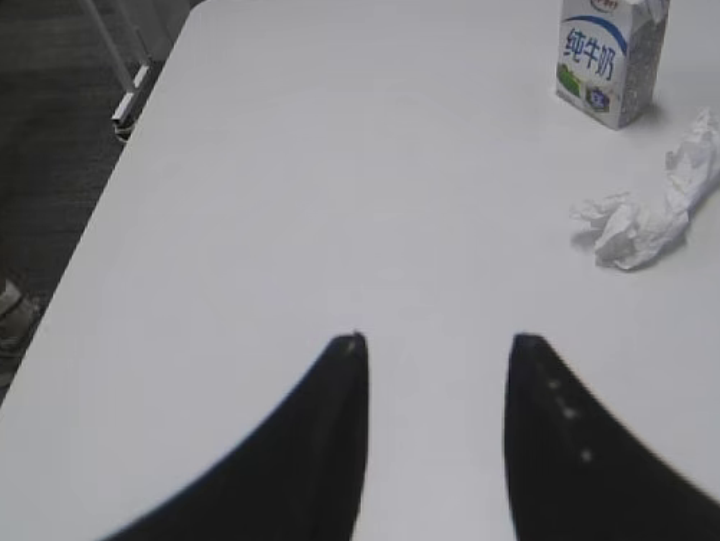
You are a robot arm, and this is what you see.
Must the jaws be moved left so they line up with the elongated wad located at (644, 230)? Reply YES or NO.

NO

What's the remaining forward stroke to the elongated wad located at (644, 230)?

29.4 centimetres from the fingertips.

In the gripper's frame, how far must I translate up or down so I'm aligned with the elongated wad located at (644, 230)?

It's 10.0 centimetres down in the gripper's frame.

